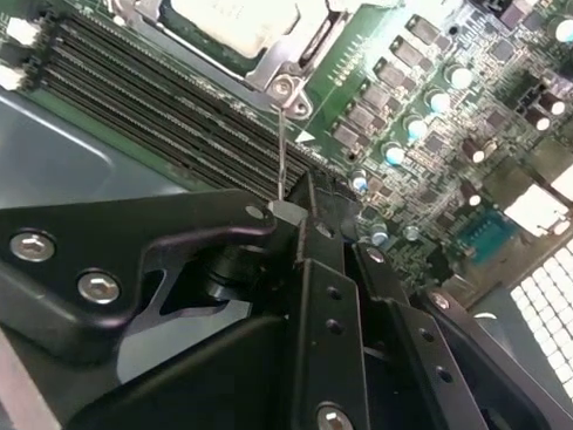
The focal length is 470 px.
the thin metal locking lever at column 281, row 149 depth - 209mm
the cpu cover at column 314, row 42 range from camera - 183mm
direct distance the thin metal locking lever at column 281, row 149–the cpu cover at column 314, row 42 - 48mm
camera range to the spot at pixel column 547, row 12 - 179mm
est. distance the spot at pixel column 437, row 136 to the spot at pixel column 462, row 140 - 11mm
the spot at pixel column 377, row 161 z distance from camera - 213mm
